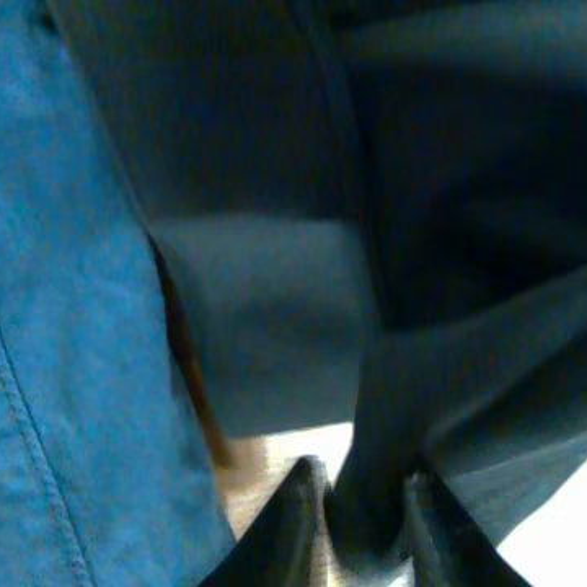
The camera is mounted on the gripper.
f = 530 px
Based on this wrist cam shot, is the fabric at (26, 478) left of where the TCP is now? Return a boolean.
True

How far away from the viewer does the fabric at (26, 478) sit in meters?
Approx. 0.129 metres

